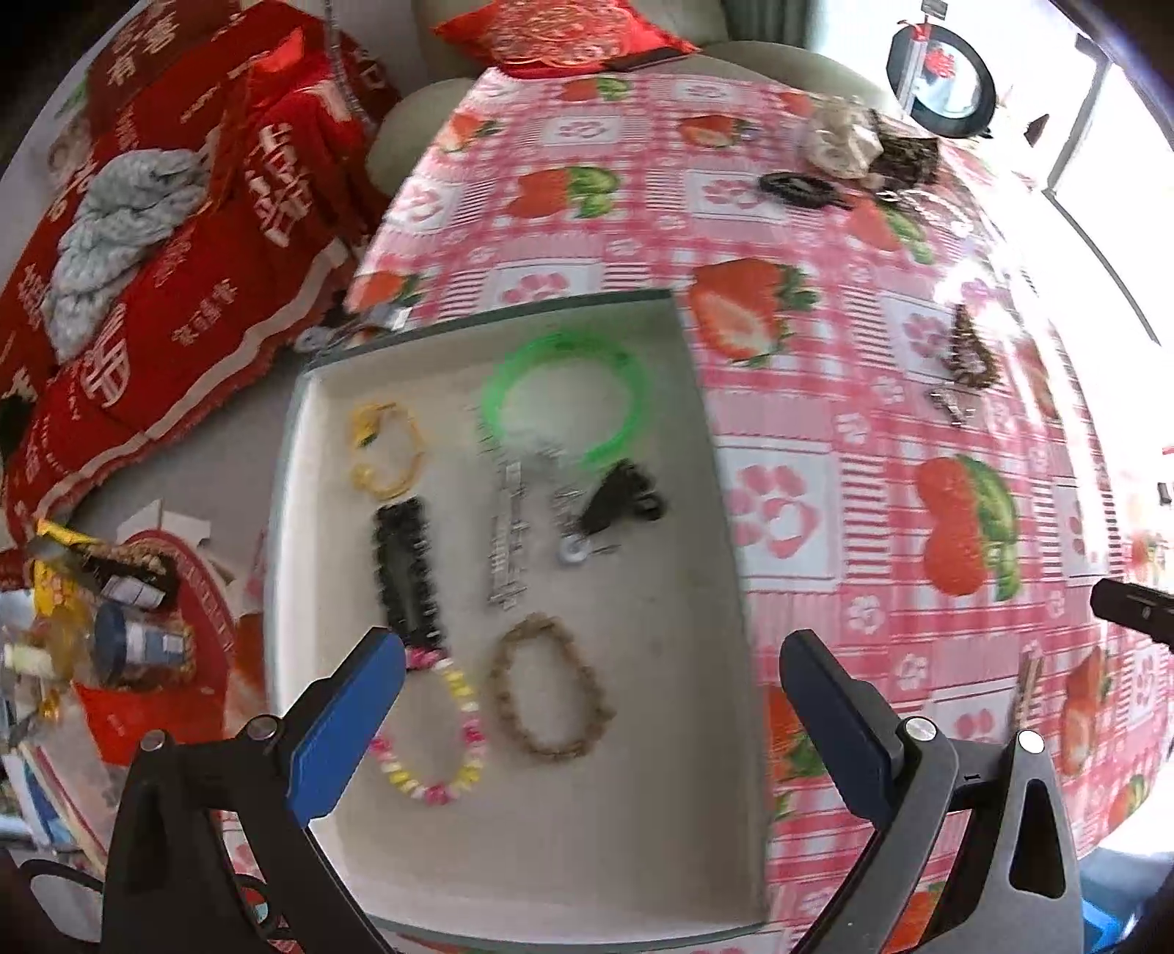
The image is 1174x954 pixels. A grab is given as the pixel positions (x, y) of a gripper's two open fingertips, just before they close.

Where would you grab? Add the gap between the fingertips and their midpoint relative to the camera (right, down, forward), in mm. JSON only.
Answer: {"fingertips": [[750, 187], [843, 194]], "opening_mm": 86, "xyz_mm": [164, -246, 267]}

